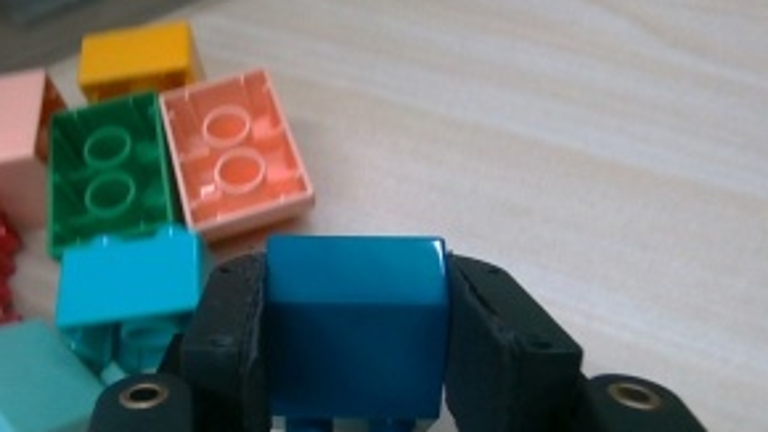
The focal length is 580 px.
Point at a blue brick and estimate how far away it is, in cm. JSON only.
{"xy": [353, 343], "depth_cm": 9.4}
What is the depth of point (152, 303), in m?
0.12
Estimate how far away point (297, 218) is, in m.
0.17
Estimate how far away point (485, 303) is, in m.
0.08
